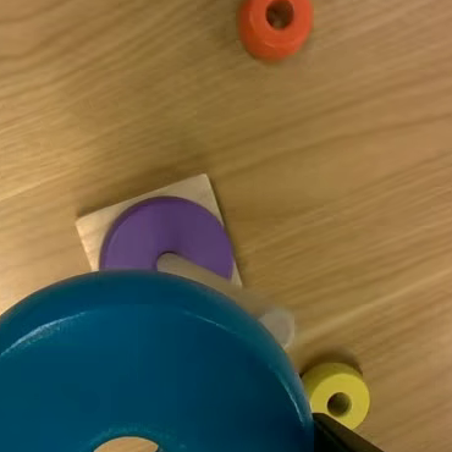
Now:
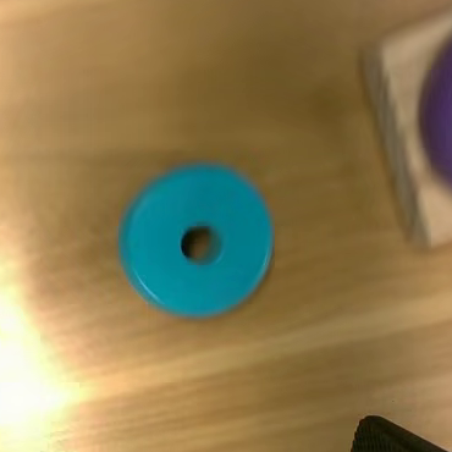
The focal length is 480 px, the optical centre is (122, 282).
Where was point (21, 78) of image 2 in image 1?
out of view
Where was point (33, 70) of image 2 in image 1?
out of view
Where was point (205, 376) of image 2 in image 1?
out of view
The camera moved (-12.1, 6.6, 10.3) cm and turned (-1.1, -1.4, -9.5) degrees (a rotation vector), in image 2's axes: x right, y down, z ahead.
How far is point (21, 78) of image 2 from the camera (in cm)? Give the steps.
Match in image 1: out of view, so can't triangulate
Depth ≈ 19.2 cm
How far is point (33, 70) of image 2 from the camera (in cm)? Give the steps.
Match in image 1: out of view, so can't triangulate
Depth ≈ 19.2 cm
